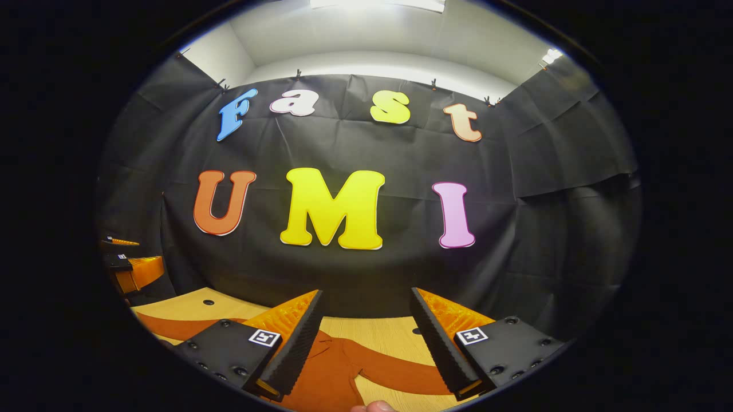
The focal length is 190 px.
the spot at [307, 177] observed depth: 64.9 cm
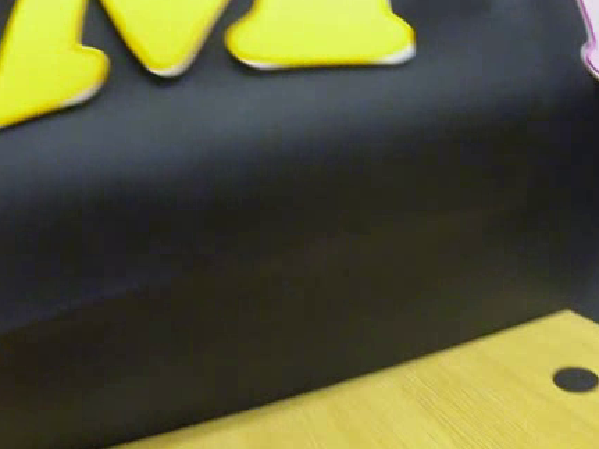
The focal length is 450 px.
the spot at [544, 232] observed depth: 43.9 cm
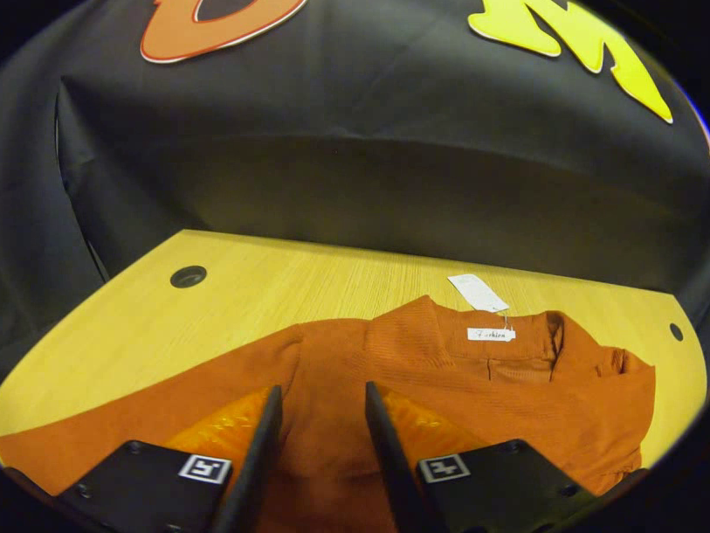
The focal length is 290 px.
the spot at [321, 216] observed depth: 37.6 cm
